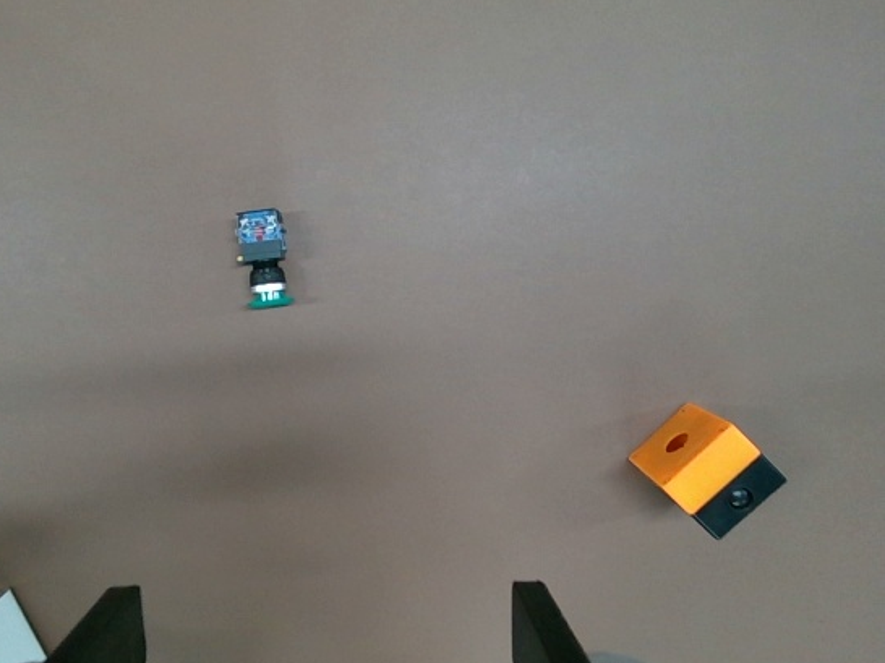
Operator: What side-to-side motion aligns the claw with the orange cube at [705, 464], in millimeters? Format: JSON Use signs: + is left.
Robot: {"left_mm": -272}
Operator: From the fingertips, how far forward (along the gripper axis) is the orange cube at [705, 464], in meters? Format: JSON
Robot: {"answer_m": 0.308}
